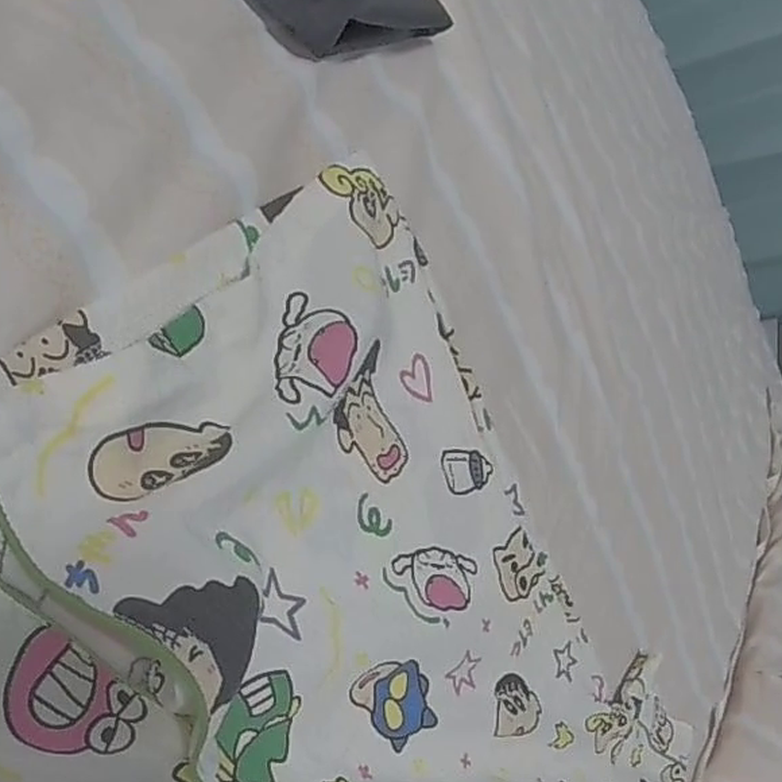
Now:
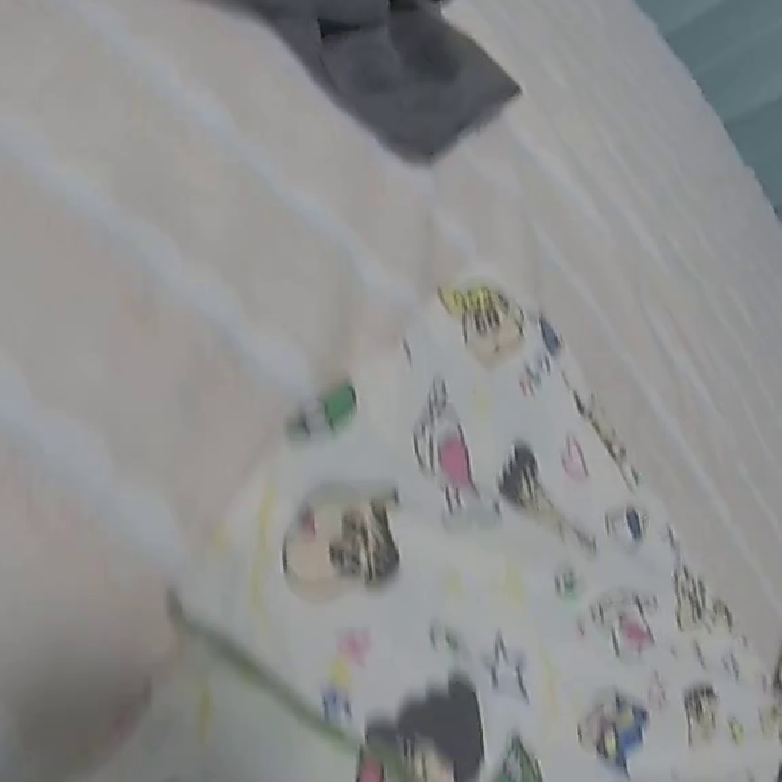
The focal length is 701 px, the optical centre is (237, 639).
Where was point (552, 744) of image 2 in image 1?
[317, 688]
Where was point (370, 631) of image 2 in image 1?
[82, 485]
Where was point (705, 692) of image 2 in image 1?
[521, 682]
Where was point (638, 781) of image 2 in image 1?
[417, 754]
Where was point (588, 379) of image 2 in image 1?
[454, 313]
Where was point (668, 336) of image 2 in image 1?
[570, 318]
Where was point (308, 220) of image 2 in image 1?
[147, 74]
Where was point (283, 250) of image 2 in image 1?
[105, 92]
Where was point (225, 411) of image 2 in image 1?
out of view
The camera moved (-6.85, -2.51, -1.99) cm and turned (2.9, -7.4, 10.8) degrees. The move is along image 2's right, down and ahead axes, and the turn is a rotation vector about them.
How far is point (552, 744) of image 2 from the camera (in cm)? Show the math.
In image 1: (317, 688)
Lens distortion: too large to triangulate
Depth by eye ≈ 27.3 cm
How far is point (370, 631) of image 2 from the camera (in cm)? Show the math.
In image 1: (82, 485)
Lens distortion: small
With the camera's turn undone = (82, 485) rotated by (-2.9, 7.4, -10.8) degrees = (153, 547)
Parallax in x = 153 − 370 = -217 px
Pixels from centre = 153 − 237 = -84 px
Depth = (focal length × move right − pixels from centre × move ahead) / parallax = (701 × (-6.85) − (-84) × (-1.99)) / (-217) = (-4801.85 − 167.16) / (-217) = -4969.01 / (-217) = 22.9 cm
